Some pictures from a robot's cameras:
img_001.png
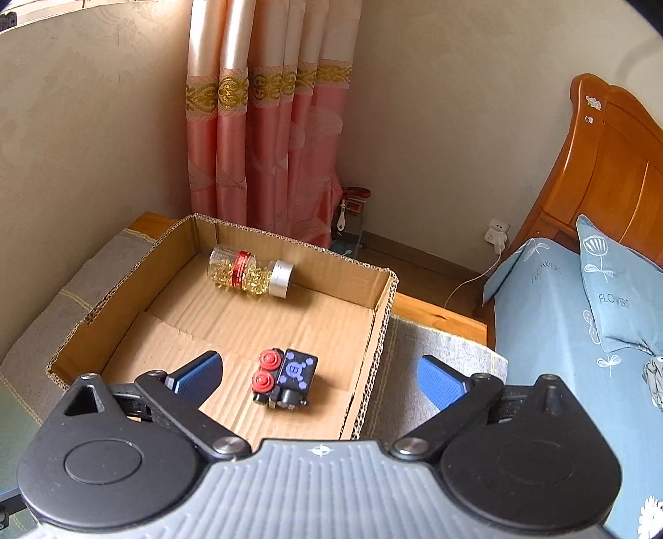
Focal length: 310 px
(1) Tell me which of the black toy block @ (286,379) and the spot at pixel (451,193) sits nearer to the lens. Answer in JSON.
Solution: {"result": "black toy block @ (286,379)"}
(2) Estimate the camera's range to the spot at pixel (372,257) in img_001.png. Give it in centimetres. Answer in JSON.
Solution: {"result_cm": 127.9}
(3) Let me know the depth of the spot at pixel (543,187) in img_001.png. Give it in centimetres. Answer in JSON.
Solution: {"result_cm": 80.9}
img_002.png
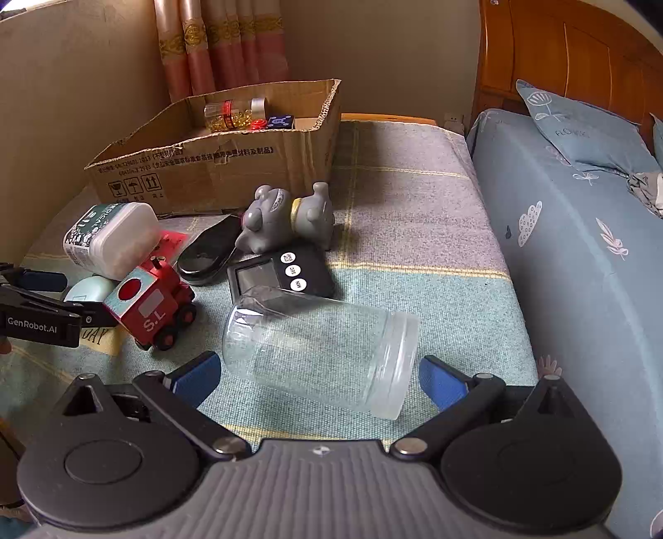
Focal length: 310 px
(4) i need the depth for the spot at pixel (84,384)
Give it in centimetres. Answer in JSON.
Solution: {"result_cm": 6.7}
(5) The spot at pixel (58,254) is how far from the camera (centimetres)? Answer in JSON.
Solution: {"result_cm": 27.0}
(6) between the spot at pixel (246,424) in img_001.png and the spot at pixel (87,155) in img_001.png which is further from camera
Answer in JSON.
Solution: {"result": "spot at pixel (87,155) in img_001.png"}
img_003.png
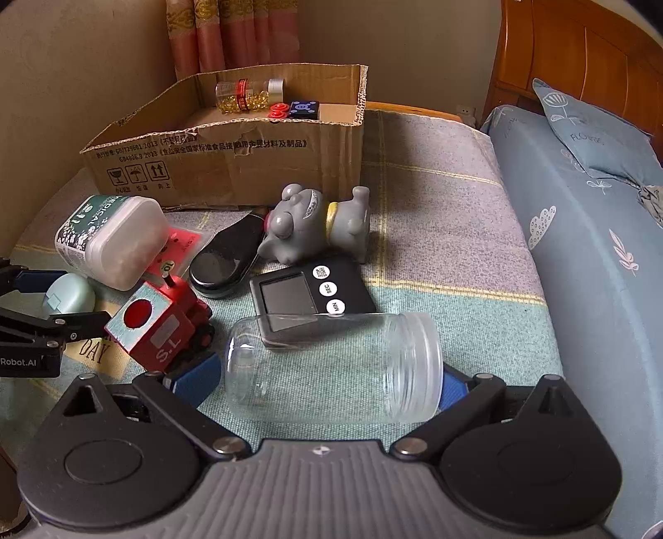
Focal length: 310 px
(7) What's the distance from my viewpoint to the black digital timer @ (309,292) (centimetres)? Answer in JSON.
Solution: {"result_cm": 18.7}
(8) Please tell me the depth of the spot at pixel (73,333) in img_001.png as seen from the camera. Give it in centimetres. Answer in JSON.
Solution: {"result_cm": 20.4}
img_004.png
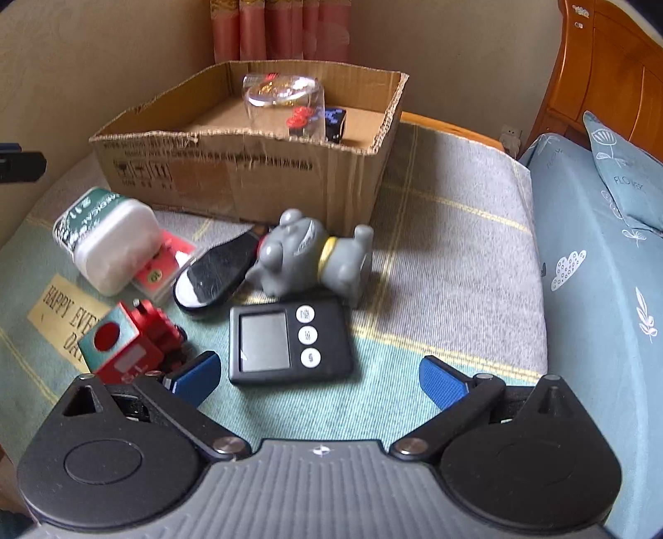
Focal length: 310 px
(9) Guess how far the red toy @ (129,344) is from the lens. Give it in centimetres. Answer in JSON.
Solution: {"result_cm": 12.5}
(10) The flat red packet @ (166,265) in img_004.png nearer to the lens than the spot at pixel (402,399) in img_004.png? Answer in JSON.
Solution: {"result": false}
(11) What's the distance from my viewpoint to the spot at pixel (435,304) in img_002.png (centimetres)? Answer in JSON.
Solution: {"result_cm": 19.9}
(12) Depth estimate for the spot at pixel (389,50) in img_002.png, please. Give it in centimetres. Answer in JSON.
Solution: {"result_cm": 92.4}
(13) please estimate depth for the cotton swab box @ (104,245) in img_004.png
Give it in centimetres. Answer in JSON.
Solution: {"result_cm": 15.8}
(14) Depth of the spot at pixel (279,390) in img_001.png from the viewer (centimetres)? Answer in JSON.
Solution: {"result_cm": 24.5}
